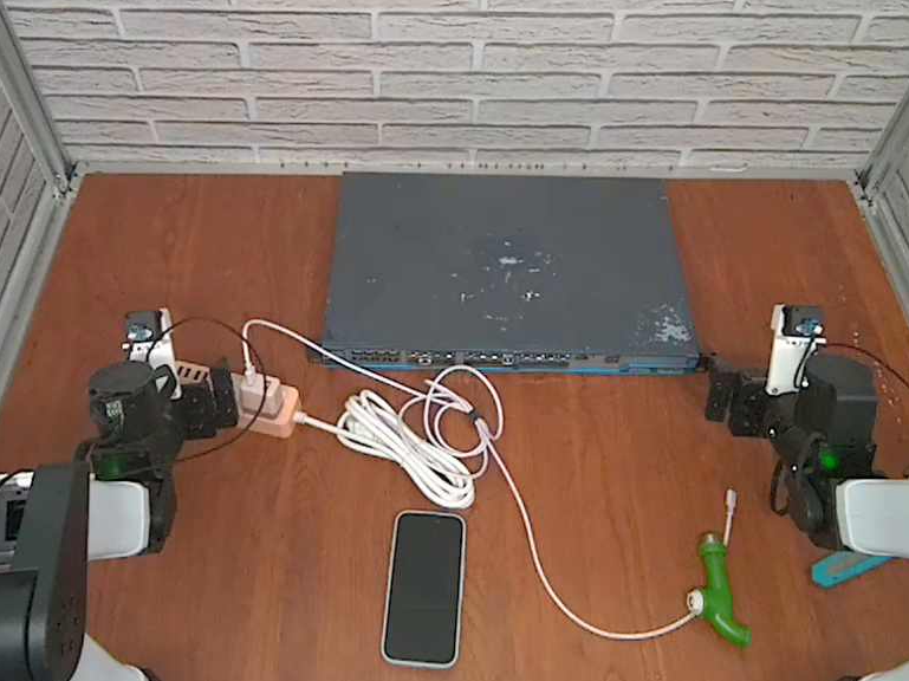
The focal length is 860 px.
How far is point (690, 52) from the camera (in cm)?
111.5
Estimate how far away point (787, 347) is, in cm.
85.6
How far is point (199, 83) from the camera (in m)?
1.155
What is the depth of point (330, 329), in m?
1.008
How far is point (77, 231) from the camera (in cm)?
118.0
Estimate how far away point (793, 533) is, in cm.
90.1
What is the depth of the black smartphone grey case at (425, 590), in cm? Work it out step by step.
Actual span ≈ 15.0 cm
Edge pixels: (422, 669), (428, 510)
Span in the image = sqrt((428 - 422)^2 + (669 - 510)^2) = 159 px
Distance = focal length * actual span / span in the image = 860 * 15.0 / 159 = 81.1 cm
